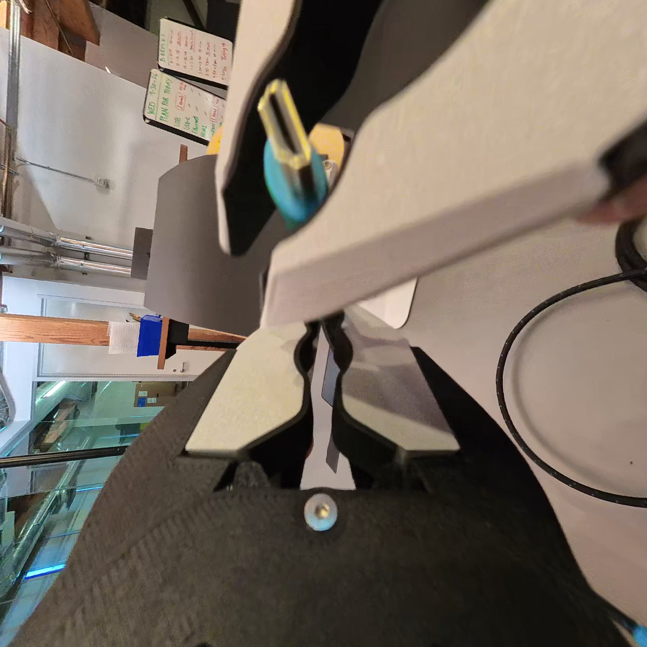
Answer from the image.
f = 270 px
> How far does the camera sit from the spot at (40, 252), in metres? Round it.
It's about 3.05m away.
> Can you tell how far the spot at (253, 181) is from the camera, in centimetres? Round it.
6cm from the camera.
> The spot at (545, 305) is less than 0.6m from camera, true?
yes
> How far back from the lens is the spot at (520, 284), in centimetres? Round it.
About 31cm from the camera.
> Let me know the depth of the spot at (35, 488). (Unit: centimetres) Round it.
It's about 246cm away.
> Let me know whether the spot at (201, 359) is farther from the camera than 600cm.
no
